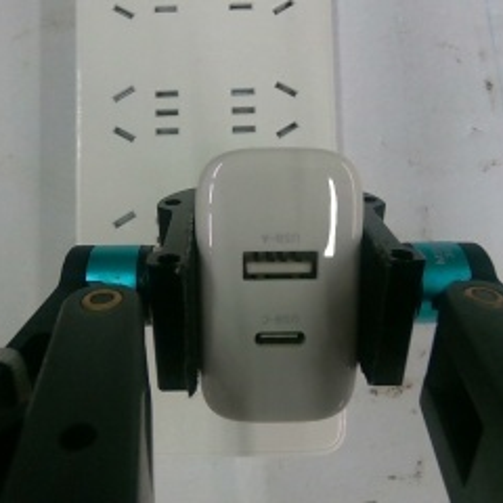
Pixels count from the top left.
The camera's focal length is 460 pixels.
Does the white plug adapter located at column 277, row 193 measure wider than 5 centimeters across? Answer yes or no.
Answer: No.
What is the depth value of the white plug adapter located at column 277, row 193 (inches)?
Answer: Approx. 3.7 inches.
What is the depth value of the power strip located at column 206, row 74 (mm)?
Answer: Approx. 151 millimeters.
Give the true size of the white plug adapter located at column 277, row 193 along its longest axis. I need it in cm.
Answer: Approx. 5.8 centimeters.
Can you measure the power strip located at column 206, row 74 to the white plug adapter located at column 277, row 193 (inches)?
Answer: Approx. 3.0 inches.
